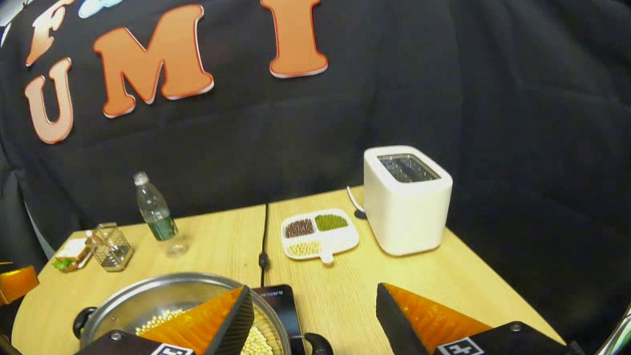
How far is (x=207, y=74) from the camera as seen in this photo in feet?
1.901

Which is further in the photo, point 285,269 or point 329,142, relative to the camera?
point 329,142

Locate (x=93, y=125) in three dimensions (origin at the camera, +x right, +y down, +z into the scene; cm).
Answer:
(-66.8, -18.1, 54.2)

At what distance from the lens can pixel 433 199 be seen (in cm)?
35.9

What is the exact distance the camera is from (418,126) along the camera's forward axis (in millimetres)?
754

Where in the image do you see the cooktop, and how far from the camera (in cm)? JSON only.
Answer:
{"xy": [285, 298], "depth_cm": 32.6}

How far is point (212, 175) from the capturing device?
698 millimetres

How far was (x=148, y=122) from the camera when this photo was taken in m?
0.594

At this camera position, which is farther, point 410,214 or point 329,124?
point 329,124

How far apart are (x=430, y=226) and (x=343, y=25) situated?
0.608m

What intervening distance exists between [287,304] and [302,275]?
0.372ft

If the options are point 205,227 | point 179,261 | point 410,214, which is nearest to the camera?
point 410,214

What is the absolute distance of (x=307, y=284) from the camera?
402 millimetres

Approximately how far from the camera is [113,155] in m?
0.601

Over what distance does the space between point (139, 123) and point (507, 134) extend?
1.088 m

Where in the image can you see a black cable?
(264, 237)

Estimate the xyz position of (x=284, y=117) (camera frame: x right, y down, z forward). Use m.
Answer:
(-0.083, -0.184, 0.673)

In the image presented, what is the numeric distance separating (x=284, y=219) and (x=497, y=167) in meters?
0.684

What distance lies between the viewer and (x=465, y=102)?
73.4 centimetres
